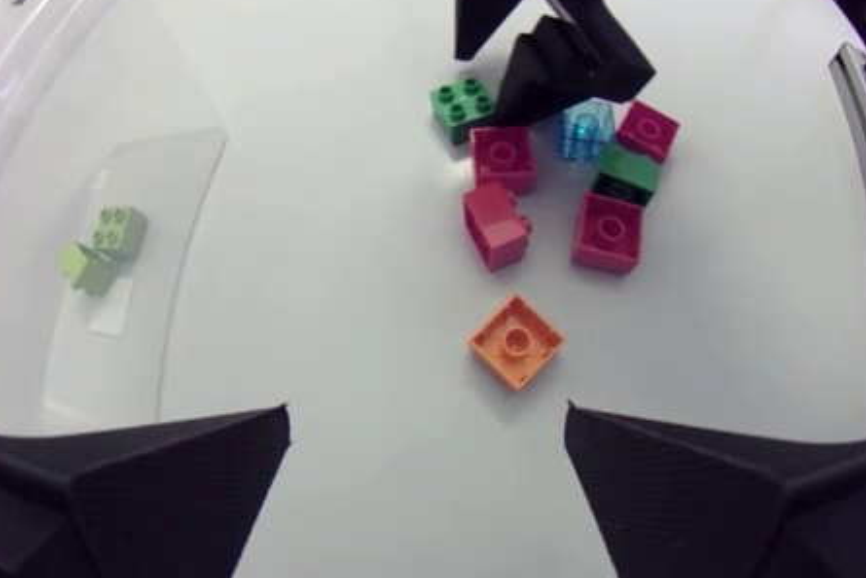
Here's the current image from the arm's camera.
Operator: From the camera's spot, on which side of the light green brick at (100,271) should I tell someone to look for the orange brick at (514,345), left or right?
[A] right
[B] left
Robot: [A]
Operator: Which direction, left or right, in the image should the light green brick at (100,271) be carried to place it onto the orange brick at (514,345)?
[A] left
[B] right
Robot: [B]
